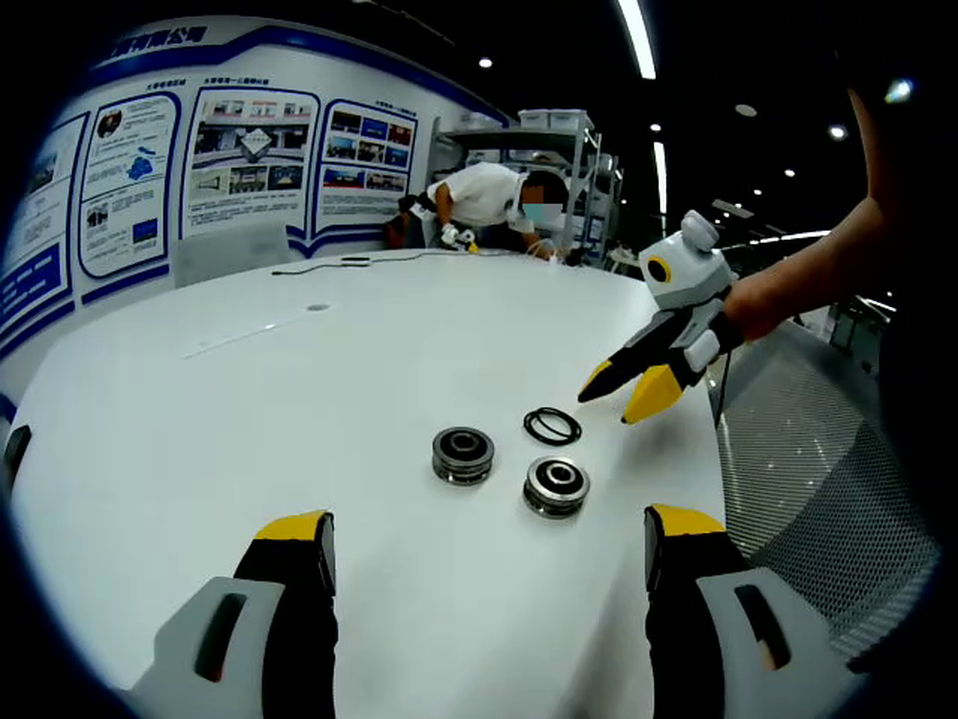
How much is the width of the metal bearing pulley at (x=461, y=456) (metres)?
around 0.039 metres

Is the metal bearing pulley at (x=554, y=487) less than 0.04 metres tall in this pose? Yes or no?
yes

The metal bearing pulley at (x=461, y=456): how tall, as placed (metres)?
around 0.021 metres

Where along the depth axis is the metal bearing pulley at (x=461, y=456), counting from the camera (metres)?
around 0.198 metres

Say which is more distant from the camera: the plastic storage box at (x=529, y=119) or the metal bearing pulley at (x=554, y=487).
the plastic storage box

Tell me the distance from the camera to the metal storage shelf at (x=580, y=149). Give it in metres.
around 1.947 metres

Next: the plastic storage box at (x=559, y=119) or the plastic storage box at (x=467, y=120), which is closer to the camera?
the plastic storage box at (x=559, y=119)

